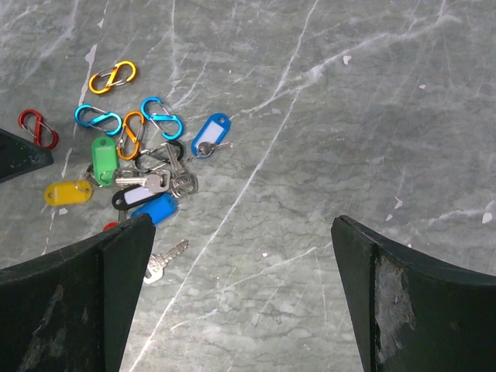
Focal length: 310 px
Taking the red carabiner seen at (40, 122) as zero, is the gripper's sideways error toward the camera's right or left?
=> right
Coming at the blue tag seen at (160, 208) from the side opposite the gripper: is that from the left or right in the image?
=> left
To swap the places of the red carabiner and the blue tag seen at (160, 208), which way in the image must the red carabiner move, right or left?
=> right
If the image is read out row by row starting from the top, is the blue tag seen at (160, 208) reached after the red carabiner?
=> yes
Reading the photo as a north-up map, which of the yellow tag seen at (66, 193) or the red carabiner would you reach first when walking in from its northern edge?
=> the red carabiner
